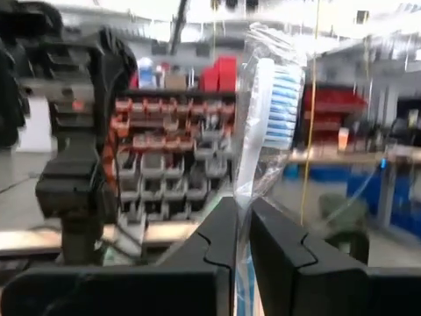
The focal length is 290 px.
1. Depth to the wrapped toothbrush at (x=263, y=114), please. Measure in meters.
Approximately 0.10 metres
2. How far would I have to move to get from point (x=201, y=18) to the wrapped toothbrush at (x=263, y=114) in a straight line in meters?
Approximately 4.92 metres
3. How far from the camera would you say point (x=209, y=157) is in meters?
Approximately 2.01 metres
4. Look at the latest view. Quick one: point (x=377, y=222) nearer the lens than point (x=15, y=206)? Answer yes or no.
Yes
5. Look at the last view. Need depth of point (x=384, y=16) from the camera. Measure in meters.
Approximately 4.66 metres
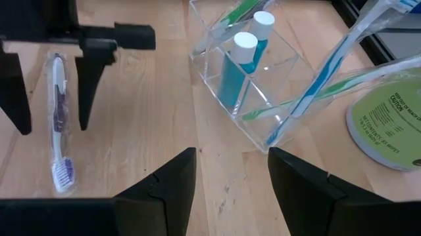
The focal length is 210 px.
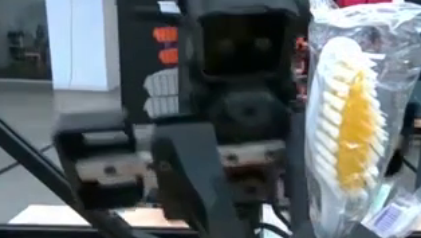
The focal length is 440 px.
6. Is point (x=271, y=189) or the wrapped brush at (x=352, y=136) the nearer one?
The wrapped brush at (x=352, y=136)
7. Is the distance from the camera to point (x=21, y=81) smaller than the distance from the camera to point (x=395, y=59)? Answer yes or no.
No
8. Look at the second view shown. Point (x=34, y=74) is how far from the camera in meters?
Approximately 0.26 metres
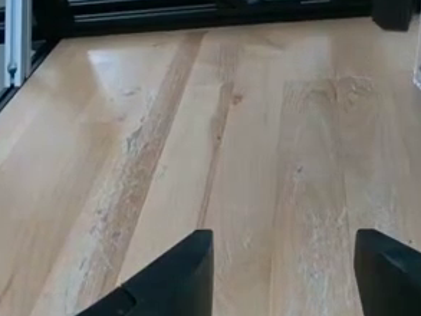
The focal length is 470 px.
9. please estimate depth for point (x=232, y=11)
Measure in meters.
Approximately 0.53 metres
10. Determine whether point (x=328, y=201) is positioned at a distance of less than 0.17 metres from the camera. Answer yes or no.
No
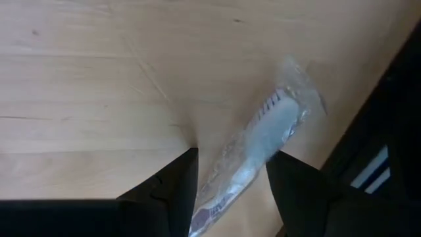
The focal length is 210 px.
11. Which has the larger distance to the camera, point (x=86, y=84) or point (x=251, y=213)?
Point (x=251, y=213)
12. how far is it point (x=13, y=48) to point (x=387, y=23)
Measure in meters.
Approximately 0.12 metres
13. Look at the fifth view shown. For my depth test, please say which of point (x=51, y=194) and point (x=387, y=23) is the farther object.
Point (x=51, y=194)
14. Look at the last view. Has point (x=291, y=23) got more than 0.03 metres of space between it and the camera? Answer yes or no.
Yes
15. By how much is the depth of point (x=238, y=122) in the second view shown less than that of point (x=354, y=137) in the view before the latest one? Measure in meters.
0.09 metres
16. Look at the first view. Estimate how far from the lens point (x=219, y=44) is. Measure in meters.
Approximately 4.56 metres
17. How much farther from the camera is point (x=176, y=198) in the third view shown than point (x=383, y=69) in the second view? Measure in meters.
0.05 metres
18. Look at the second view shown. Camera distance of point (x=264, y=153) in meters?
Approximately 0.24 metres
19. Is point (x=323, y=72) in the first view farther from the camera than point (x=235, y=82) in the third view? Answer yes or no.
Yes
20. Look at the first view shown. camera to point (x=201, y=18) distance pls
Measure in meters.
Approximately 4.50 metres
